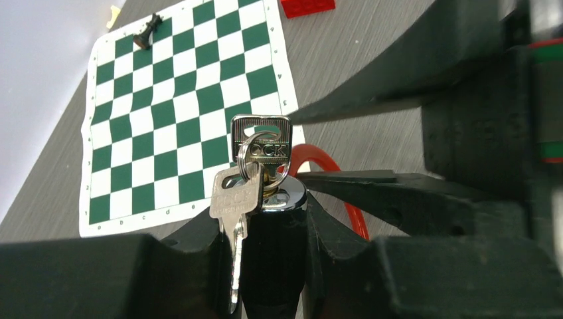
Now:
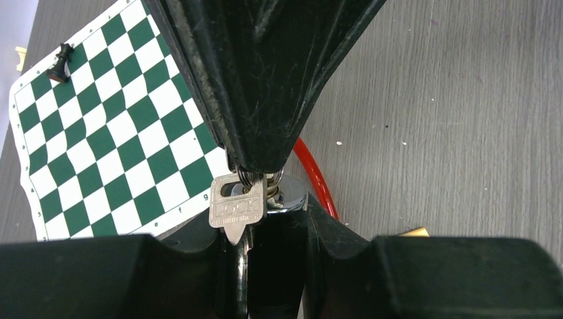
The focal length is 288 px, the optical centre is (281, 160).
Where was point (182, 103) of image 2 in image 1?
[249, 99]
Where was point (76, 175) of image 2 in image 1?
[131, 137]
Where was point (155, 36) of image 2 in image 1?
[241, 29]
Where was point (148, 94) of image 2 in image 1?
[219, 82]
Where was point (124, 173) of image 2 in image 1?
[176, 149]
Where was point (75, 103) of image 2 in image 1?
[149, 71]
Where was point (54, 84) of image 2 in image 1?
[135, 48]
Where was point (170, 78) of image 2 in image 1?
[245, 73]
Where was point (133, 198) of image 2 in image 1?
[178, 175]
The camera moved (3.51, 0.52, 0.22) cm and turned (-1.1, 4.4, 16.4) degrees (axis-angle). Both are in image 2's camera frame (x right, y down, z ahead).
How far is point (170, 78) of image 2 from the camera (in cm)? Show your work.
In image 1: (245, 73)
Lens distortion: small
With the camera's turn undone = (245, 73) rotated by (1.1, -4.4, -16.4) degrees = (198, 83)
Parallax in x = 198 − 170 = 28 px
Pixels from centre = 198 − 281 = -83 px
Depth = (focal length × move right − pixels from centre × move ahead) / parallax = (288 × 3.51 − (-83) × 0.22) / 28 = (1010.88 − (-18.26)) / 28 = 1029.14 / 28 = 36.8 cm
